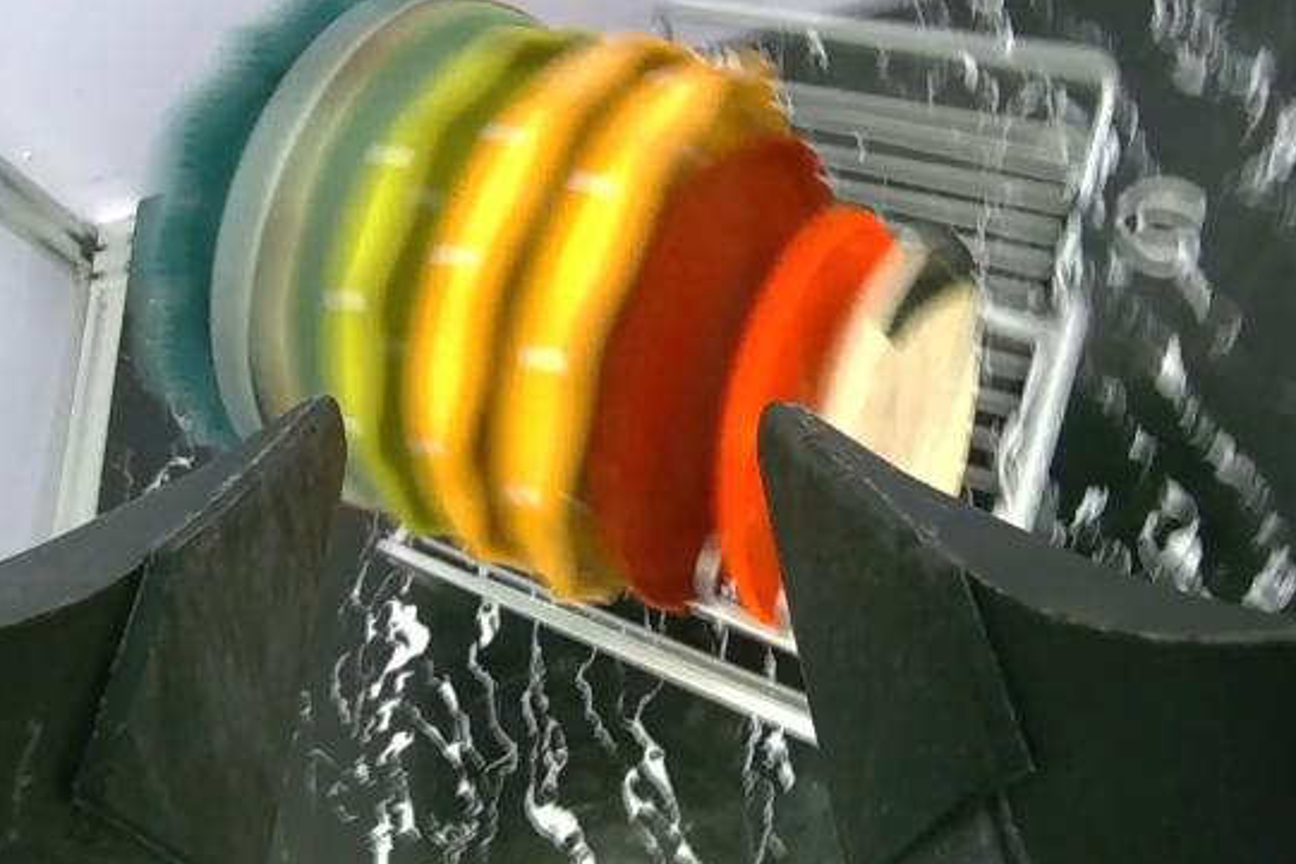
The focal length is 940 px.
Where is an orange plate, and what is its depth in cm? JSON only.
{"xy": [724, 228], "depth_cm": 29.1}
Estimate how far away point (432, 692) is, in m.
0.553
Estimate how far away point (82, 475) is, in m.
0.700
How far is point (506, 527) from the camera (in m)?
0.279
